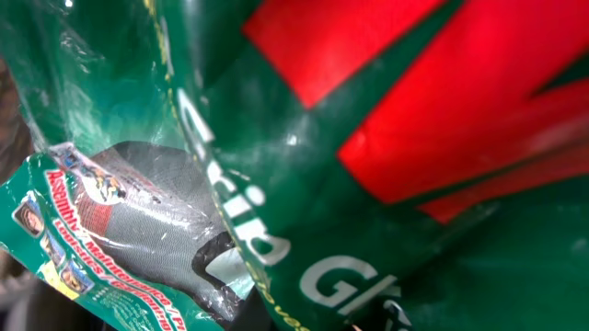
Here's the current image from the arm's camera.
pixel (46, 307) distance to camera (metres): 0.257
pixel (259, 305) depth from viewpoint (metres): 0.063
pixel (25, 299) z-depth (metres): 0.254
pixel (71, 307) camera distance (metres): 0.268
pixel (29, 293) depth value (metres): 0.256
